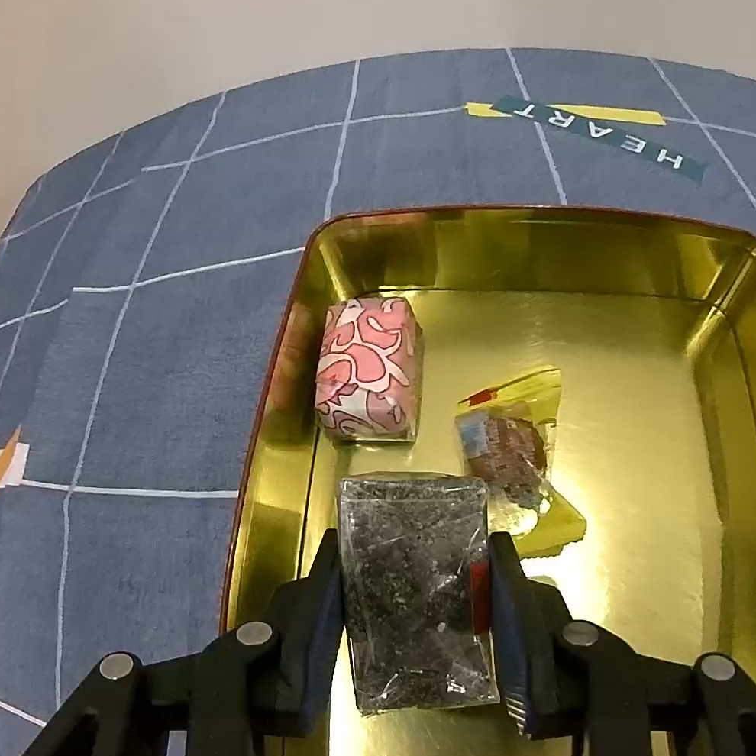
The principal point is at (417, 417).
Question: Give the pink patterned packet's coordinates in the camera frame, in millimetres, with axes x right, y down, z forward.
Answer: (-16, -19, 156)

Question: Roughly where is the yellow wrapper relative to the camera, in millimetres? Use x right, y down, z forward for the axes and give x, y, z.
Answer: (27, 6, 140)

